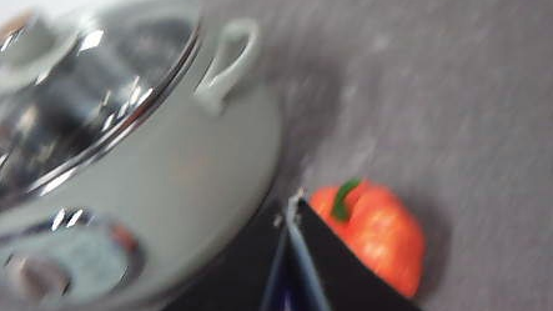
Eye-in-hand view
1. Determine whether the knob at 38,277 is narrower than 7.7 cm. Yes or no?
yes
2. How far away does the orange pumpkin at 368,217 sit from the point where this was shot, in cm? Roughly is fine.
Its depth is about 31 cm.
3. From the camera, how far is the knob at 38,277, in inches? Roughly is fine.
About 14 in from the camera.
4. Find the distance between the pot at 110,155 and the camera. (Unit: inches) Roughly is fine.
Roughly 13 in from the viewpoint.
